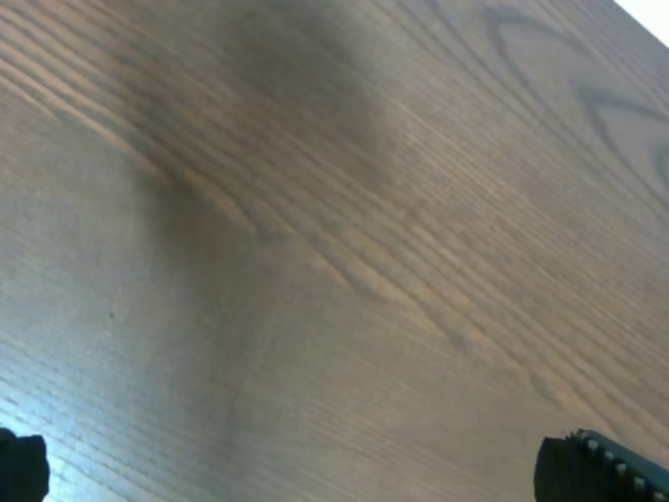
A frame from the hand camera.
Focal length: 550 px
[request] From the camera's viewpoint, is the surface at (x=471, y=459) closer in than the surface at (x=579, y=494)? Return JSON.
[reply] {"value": false}
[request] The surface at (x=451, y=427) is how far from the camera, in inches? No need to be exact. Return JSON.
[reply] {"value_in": 16}
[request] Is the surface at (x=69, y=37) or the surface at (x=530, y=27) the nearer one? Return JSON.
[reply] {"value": "surface at (x=69, y=37)"}
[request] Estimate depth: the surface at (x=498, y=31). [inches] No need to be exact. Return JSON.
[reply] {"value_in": 18}
